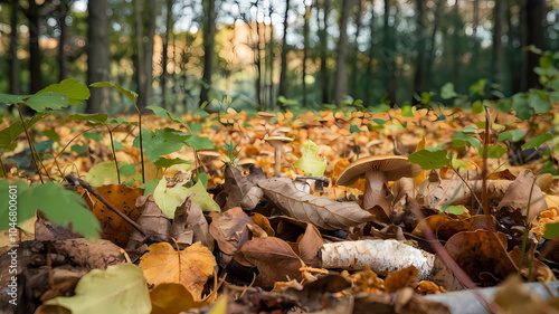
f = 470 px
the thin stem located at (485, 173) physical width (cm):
0.3
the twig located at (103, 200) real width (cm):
0.3
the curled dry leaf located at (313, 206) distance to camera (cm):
34.9
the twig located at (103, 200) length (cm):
6.3
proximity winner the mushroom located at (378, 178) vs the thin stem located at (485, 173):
thin stem
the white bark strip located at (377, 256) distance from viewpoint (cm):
30.3
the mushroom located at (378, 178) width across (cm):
5.3
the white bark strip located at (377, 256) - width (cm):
2.0
